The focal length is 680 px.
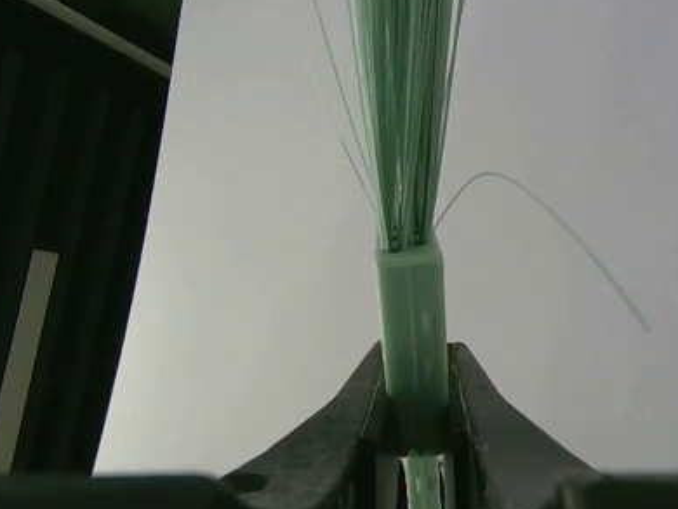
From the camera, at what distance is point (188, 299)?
33.16 inches

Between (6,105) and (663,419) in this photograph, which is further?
(6,105)

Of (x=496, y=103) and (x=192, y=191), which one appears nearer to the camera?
(x=496, y=103)

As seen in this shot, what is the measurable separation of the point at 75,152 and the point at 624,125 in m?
1.917

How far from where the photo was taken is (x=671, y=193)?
1.956 feet

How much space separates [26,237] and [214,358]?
149.5 cm

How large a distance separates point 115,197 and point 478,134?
74.05 inches

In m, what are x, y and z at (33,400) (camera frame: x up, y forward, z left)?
(-0.451, 2.199, 0.929)

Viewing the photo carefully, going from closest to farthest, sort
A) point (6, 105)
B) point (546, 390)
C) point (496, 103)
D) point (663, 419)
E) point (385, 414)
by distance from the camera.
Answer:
point (385, 414) < point (663, 419) < point (546, 390) < point (496, 103) < point (6, 105)

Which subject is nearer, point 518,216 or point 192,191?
point 518,216

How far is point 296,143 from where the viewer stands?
79.4cm

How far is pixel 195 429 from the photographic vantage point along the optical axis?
817 mm

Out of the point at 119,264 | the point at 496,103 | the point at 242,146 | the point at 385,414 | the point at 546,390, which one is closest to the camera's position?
the point at 385,414

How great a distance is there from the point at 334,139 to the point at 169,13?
124.0 cm

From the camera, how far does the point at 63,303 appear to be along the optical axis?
2.241 meters

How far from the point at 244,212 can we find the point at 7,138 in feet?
5.002

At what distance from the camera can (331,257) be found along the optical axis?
0.757 metres

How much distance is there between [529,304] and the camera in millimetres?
648

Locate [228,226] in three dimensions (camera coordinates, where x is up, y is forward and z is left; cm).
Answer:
(3.2, 82.5, 12.7)

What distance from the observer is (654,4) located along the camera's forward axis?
2.036 ft

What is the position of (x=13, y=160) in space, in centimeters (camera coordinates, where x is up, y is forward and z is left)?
(26.9, 209.4, 93.2)

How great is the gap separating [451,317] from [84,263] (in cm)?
185.3

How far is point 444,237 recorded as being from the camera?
69.6 cm
